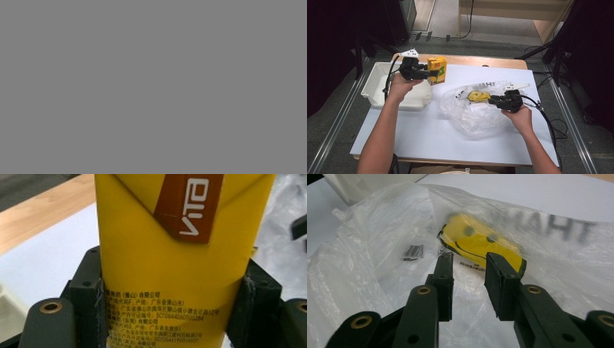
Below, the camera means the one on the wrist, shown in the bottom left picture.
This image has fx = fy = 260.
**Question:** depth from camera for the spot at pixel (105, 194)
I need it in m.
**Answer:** Maybe 0.066 m.

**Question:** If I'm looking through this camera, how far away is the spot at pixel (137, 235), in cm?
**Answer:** Somewhere near 7.1 cm.

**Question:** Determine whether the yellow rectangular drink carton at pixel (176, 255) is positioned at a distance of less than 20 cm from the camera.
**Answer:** Yes.

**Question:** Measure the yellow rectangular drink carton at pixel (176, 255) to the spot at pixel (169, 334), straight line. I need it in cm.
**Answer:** About 3.0 cm.

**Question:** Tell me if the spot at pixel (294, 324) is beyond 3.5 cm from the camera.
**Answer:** Yes.

